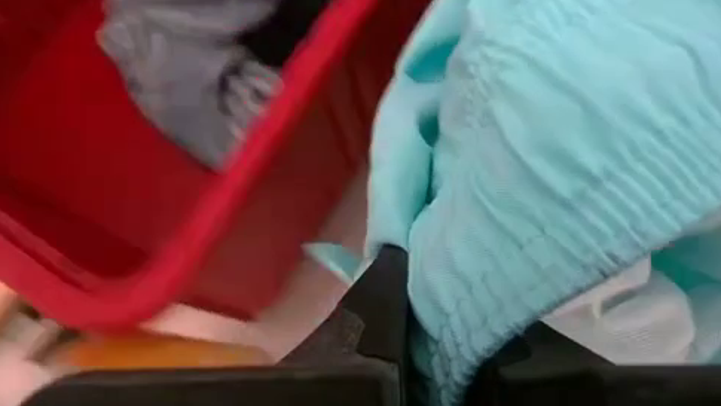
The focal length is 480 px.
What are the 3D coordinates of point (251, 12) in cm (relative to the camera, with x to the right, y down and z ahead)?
(-10.1, -17.7, 44.2)

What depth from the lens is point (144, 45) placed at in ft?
1.538

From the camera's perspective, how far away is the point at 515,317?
0.227 ft

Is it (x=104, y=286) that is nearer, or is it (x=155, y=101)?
(x=104, y=286)

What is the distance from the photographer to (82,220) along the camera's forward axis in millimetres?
435

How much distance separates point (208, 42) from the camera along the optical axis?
1.484ft

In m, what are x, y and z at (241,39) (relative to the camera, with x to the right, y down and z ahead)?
(-0.111, -0.154, 0.448)

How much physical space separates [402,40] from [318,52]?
0.371 ft

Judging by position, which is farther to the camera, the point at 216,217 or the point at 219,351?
the point at 219,351

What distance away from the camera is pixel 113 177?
46.2 centimetres

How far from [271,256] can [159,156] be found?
19.6 centimetres

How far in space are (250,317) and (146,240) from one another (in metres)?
0.126

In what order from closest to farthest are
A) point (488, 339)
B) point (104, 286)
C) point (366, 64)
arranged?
point (488, 339)
point (104, 286)
point (366, 64)

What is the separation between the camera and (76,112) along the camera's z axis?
495 mm

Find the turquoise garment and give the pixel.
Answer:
(604,137)

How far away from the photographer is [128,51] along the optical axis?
47.5 cm

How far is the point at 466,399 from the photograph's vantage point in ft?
0.228

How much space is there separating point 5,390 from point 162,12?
0.371 m
